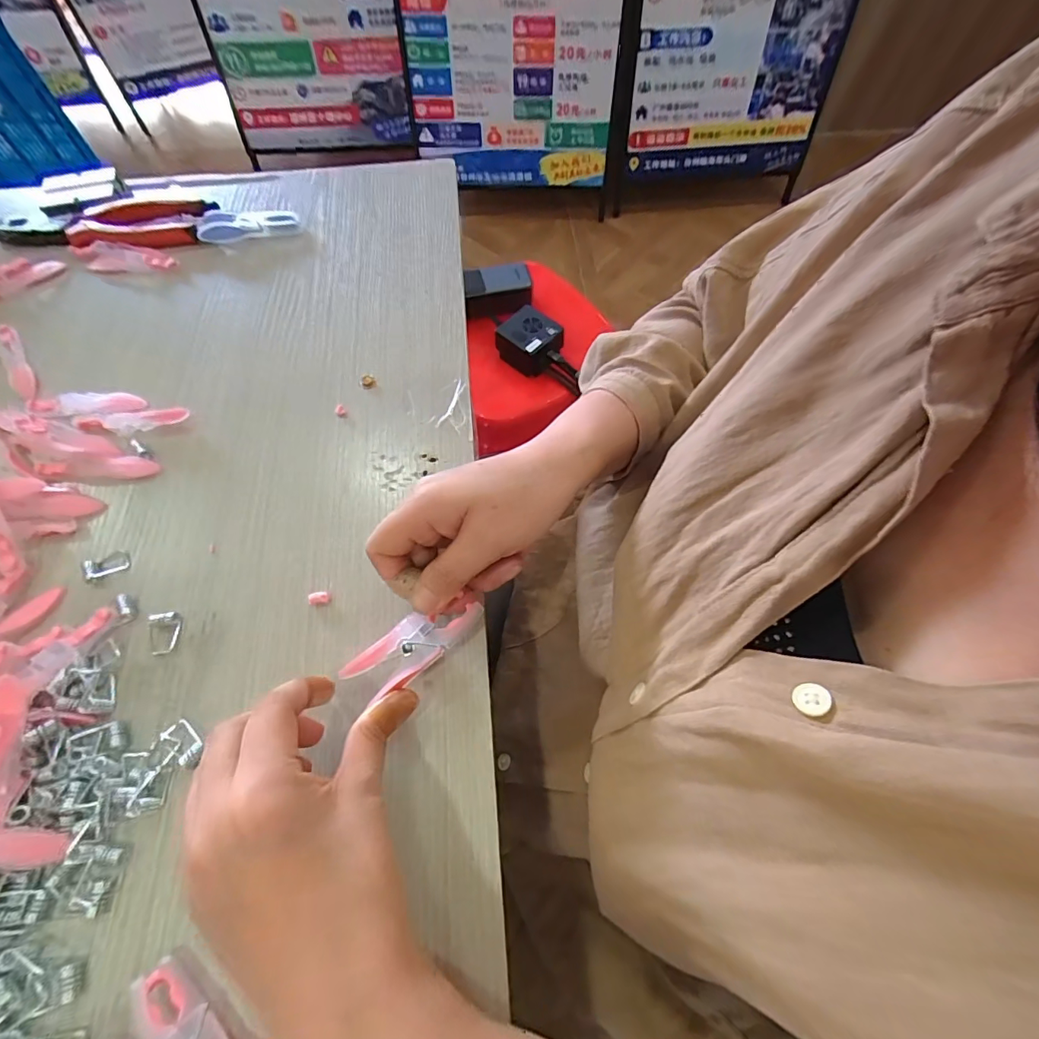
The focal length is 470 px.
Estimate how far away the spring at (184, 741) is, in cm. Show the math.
Endpoints: (168, 727), (196, 765)
Real size ~ 2.5 cm
Size in pixels = sqrt((196 - 168)**2 + (765 - 727)**2) = 47 px
Depth = focal length * real size / size in pixels = 470 * 2.5 / 47 = 25.0 cm
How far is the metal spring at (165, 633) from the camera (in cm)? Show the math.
Endpoints: (165, 612), (165, 655)
Real size ~ 2.5 cm
Size in pixels = 655 - 612 = 43 px
Depth = focal length * real size / size in pixels = 470 * 2.5 / 43 = 27.3 cm
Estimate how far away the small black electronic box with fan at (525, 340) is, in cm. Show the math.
Endpoints: (499, 325), (551, 362)
Real size ~ 9.5 cm
Size in pixels = sqrt((551 - 499)**2 + (362 - 325)**2) = 64 px
Depth = focal length * real size / size in pixels = 470 * 9.5 / 64 = 69.8 cm
